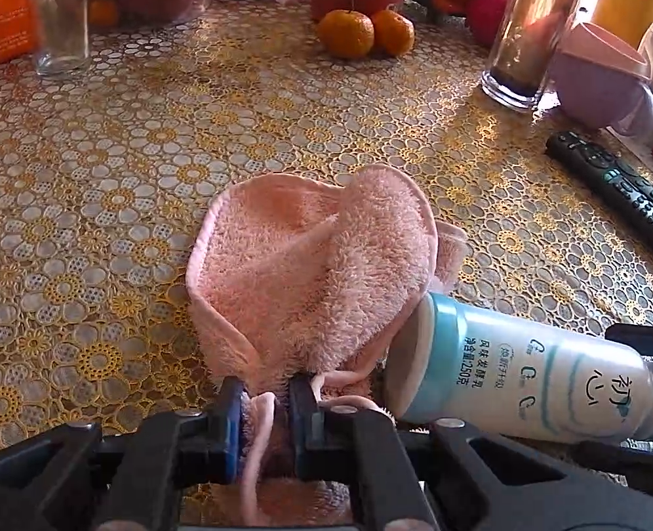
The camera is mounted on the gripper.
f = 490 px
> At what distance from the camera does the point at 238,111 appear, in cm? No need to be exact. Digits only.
34
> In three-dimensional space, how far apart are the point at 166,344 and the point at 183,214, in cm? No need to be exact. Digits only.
8
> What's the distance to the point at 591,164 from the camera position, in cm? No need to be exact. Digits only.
37
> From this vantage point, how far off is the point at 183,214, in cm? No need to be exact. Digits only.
26
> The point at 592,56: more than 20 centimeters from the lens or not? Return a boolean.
true
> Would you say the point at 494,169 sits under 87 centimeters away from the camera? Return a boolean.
true
